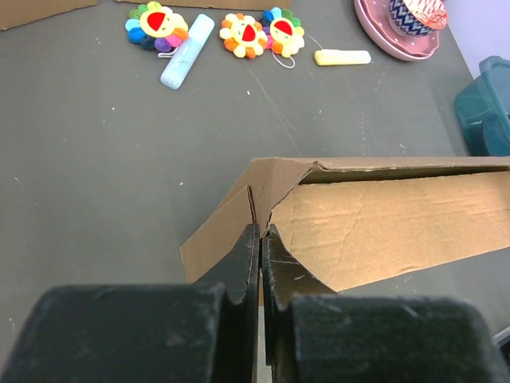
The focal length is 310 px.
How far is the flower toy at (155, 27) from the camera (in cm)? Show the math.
Real span ≈ 6.9 cm
Opposite edges: (129, 14), (183, 41)
Span in pixels = √((183 − 129)² + (41 − 14)²) = 60 px
Distance = focal length × real span / span in pixels = 310 × 6.9 / 60 = 35.6 cm
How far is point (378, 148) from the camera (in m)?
0.48
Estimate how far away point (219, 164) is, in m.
0.36
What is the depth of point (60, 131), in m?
0.30
